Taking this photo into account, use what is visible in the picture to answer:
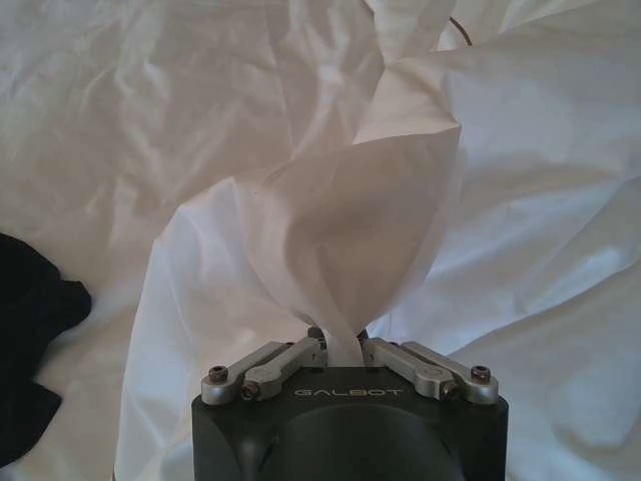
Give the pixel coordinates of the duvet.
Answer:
(341, 252)

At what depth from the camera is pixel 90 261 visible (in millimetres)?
447

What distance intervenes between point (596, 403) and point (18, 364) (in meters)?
0.48

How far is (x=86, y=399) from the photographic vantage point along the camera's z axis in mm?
360

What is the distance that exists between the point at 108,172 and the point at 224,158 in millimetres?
157

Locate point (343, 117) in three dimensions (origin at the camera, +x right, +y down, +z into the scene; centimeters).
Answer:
(3.7, -17.1, 53.3)

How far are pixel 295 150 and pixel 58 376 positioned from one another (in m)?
0.37

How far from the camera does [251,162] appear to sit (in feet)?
1.69

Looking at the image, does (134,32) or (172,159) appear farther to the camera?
(134,32)

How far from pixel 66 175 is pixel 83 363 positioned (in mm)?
270

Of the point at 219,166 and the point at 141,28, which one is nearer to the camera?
the point at 219,166

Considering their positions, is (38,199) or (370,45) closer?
(38,199)

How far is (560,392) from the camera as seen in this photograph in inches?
10.26

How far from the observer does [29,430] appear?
0.34 metres

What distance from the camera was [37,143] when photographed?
1.801 ft

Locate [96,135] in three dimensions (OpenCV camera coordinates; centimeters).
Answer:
(-31.3, -15.4, 55.8)

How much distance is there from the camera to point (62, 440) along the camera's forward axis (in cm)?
34.3

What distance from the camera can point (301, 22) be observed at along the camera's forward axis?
0.68 metres
